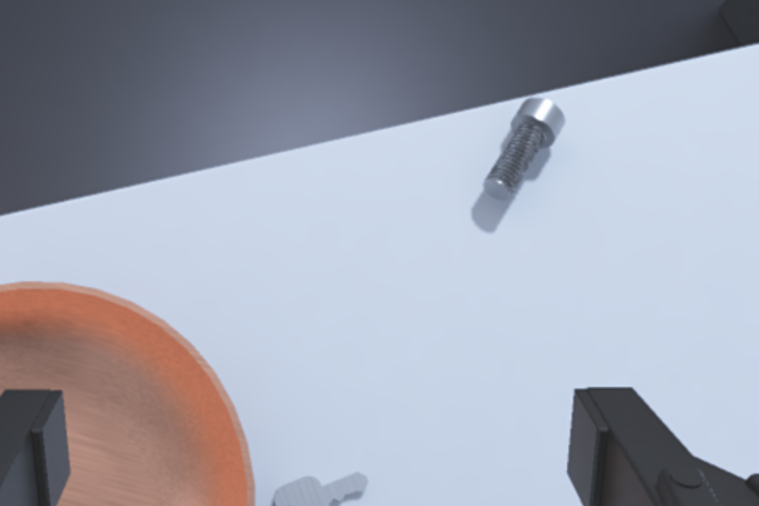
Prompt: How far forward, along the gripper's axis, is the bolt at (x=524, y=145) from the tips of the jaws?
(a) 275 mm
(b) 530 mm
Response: a

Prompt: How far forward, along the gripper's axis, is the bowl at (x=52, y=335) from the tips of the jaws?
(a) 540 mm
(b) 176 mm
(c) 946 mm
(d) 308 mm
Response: b

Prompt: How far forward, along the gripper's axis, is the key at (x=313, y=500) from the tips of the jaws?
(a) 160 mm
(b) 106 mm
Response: a

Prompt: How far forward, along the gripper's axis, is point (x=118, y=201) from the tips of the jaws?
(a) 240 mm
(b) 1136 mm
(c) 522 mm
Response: a

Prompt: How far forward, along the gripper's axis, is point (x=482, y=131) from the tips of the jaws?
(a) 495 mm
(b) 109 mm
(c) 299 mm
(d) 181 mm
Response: c

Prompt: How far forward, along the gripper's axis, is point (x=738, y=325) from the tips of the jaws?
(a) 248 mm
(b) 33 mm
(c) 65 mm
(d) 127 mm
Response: a

